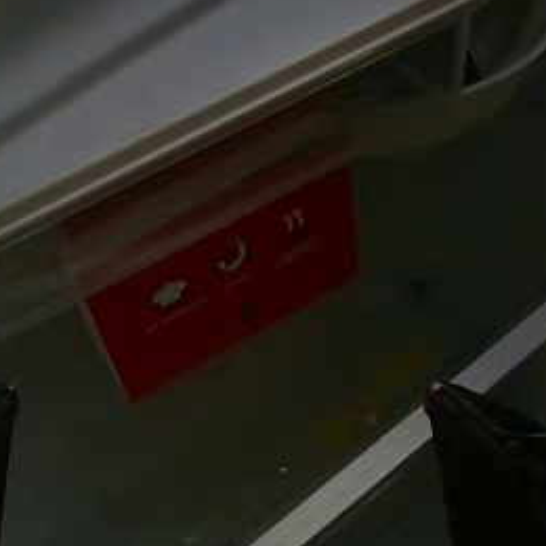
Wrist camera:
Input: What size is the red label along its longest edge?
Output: close to 0.107 m
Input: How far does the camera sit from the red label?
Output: Around 0.312 m.
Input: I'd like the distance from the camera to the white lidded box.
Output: That's 0.286 m.
